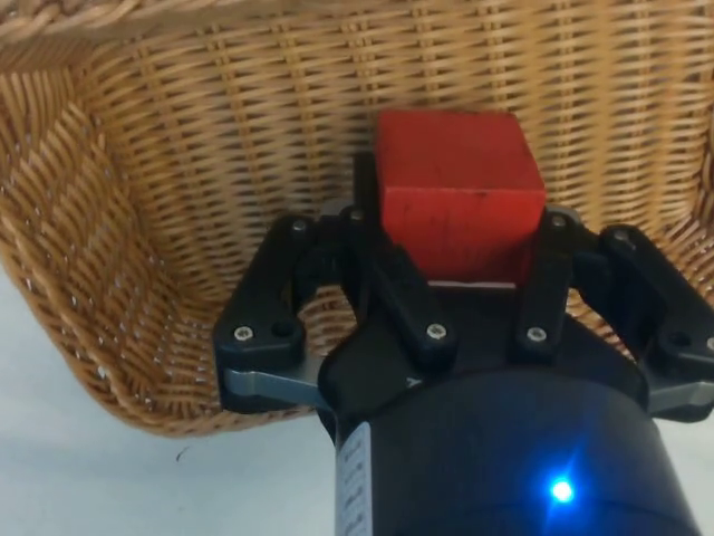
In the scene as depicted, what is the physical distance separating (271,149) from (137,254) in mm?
73

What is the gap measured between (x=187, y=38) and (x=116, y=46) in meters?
0.025

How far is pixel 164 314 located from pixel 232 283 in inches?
1.30

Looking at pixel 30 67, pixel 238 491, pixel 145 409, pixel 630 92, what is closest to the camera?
pixel 30 67

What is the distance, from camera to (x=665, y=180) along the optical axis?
0.292 meters

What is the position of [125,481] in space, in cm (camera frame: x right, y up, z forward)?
(-14.9, -12.8, 43.6)

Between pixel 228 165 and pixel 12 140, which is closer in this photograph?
pixel 12 140

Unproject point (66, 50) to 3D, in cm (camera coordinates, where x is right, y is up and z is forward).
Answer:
(-9.4, 7.4, 22.1)

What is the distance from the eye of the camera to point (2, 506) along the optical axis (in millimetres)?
445

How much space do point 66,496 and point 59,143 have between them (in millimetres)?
287

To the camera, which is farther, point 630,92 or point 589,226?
point 589,226

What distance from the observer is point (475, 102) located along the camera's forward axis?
26.1 cm

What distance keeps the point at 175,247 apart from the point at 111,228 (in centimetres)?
3.4

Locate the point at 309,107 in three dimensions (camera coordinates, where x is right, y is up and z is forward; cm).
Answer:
(-1.9, 6.6, 25.9)

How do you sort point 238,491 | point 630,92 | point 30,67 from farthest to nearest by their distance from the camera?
1. point 238,491
2. point 630,92
3. point 30,67

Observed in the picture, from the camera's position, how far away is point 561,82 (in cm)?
25.8

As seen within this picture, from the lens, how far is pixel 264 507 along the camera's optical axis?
467mm

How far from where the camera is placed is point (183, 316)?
0.313 metres

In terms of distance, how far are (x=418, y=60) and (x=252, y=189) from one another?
0.084 meters

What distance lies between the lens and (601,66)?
25.5 cm

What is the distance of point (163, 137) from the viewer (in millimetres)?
263

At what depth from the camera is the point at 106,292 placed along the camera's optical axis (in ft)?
0.885

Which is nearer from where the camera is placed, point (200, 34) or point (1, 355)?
point (200, 34)
